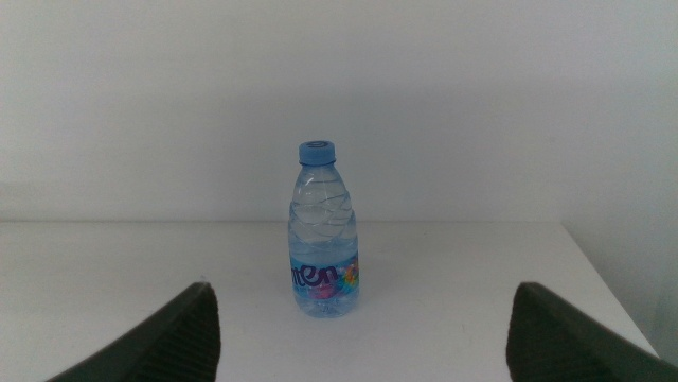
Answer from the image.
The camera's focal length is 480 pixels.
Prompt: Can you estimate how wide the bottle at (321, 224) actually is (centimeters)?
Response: Roughly 6.2 cm.

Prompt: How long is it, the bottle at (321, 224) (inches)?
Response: Estimated 6.5 in.

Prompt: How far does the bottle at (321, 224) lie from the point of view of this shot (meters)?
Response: 0.425 m.

